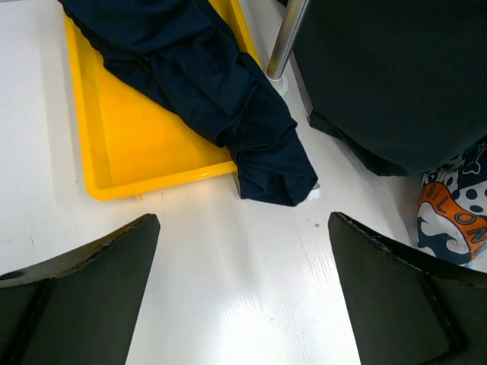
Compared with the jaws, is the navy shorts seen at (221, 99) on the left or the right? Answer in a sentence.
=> Relative to the gripper, the navy shorts seen at (221, 99) are on the left.
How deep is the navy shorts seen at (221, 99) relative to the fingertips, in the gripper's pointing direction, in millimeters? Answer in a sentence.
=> Along where the gripper points, the separation between its tips and the navy shorts seen at (221, 99) is 235 mm.
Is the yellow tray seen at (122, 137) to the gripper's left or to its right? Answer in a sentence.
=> Horizontally, the yellow tray seen at (122, 137) is offset from the gripper to the left.
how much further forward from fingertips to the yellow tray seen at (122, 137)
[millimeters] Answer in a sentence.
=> Looking down the gripper's axis, the fingertips are behind the yellow tray seen at (122, 137) by 229 mm.
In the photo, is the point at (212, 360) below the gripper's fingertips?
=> Yes.
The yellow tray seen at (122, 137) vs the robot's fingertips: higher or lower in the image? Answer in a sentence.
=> The yellow tray seen at (122, 137) is higher in the image.
